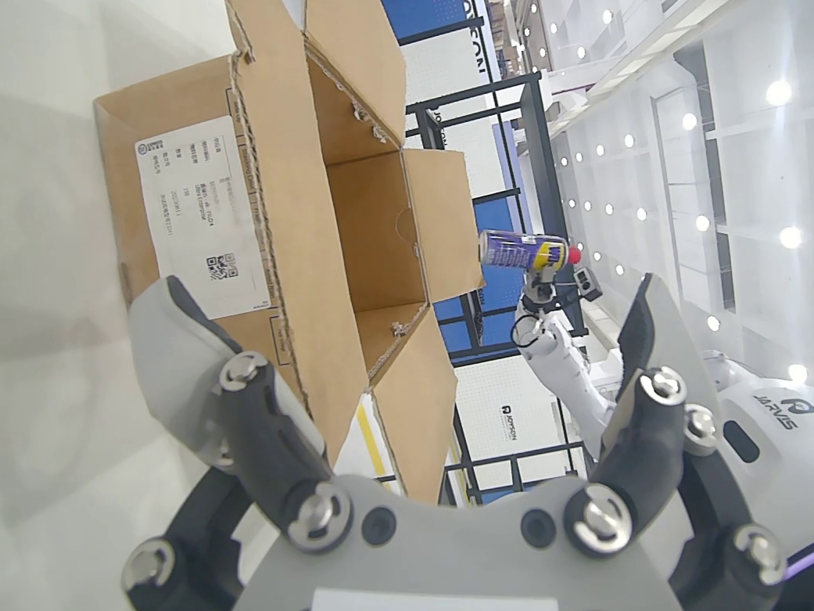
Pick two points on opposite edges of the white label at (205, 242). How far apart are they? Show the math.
Physical size ≈ 12.7 cm
Opposite edges: (181, 128), (221, 316)
Size in the image = sqrt((221 - 181)^2 + (316 - 128)^2) = 192 px
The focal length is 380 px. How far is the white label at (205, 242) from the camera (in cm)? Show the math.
Distance = focal length * physical size / size in the image = 380 * 12.7 / 192 = 25.1 cm
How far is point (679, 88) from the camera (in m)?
4.87
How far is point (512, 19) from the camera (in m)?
6.02
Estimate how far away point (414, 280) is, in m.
0.56
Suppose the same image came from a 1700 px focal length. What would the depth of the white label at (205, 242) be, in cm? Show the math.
Distance = focal length * physical size / size in the image = 1700 * 12.7 / 192 = 112.4 cm
